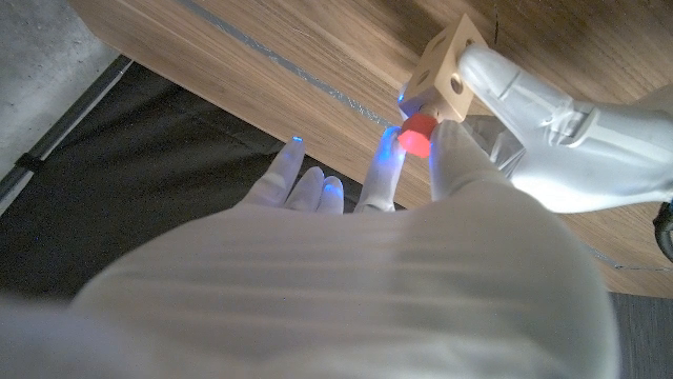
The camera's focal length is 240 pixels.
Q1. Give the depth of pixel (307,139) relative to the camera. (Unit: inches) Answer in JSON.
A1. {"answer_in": 21.0}

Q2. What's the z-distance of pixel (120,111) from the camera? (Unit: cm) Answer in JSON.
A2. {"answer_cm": 49.9}

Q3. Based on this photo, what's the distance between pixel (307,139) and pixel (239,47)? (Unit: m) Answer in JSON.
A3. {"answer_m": 0.210}

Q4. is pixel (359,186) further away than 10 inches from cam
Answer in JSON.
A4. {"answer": true}

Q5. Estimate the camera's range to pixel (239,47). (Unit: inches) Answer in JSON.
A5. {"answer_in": 14.3}

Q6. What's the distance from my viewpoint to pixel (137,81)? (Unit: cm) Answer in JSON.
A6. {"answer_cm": 51.6}

